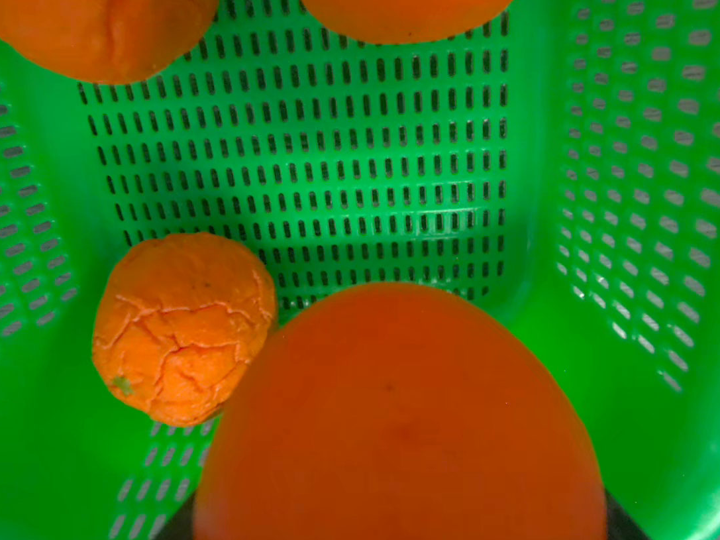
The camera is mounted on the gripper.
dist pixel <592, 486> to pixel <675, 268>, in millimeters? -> 76 millimeters
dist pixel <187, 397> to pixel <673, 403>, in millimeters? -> 152 millimeters
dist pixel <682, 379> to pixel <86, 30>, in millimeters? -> 178 millimeters
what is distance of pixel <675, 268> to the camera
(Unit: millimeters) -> 113 millimeters
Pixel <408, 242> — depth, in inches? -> 7.6 inches
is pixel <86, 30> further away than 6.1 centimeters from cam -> Yes
